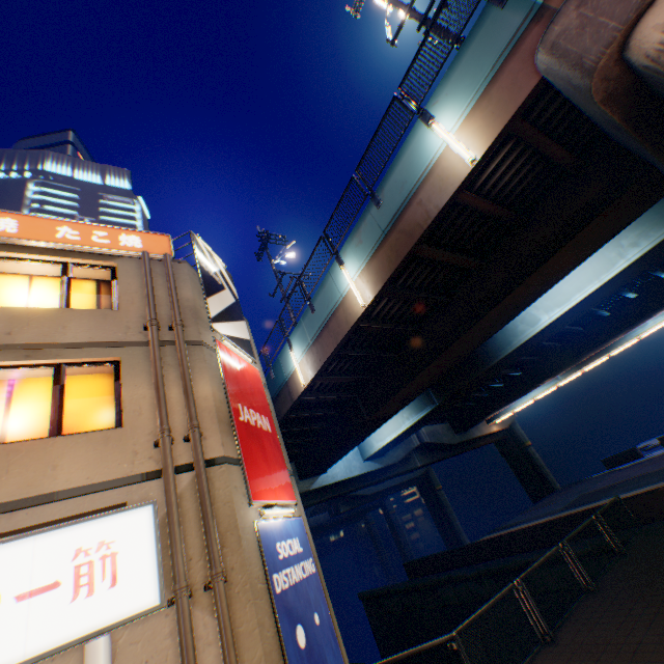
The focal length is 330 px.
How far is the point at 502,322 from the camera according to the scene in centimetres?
1232

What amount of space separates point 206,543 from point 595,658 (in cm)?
743

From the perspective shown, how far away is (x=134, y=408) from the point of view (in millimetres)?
6660

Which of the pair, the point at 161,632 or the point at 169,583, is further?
the point at 169,583

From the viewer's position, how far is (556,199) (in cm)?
940

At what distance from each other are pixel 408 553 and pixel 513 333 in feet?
190

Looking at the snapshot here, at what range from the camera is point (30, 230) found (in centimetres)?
800

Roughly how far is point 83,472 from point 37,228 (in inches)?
246

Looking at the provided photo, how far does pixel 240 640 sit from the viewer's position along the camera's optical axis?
5.21 meters

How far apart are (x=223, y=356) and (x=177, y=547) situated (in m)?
4.67

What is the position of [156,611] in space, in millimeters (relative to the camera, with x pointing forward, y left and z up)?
(4996, 2646, -4208)

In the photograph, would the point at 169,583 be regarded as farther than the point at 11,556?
Yes

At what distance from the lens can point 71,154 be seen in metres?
62.1

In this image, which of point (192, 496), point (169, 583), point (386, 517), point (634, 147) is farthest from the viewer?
point (386, 517)

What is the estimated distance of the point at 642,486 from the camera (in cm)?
1789

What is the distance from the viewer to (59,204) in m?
45.3

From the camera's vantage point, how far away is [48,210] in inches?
1727

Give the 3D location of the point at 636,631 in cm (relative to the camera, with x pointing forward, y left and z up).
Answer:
(638, -585, -575)

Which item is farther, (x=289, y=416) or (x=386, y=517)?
(x=386, y=517)

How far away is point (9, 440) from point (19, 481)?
3.90ft

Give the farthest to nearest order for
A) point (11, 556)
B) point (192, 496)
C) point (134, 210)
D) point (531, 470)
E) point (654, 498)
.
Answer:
point (134, 210), point (531, 470), point (654, 498), point (192, 496), point (11, 556)

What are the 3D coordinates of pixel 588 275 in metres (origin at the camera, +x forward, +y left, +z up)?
(13.29, -10.28, 2.26)

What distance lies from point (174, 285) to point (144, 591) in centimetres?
640
